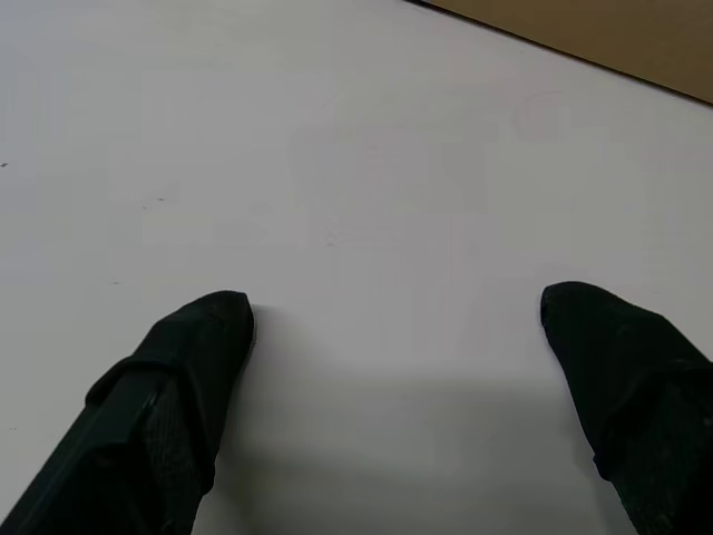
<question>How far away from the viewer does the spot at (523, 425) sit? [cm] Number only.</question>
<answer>8.6</answer>
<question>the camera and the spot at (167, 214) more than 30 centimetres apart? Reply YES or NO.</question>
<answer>NO</answer>
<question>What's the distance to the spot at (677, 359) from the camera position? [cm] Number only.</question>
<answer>6.3</answer>
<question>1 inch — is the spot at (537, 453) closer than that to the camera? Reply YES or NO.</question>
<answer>NO</answer>
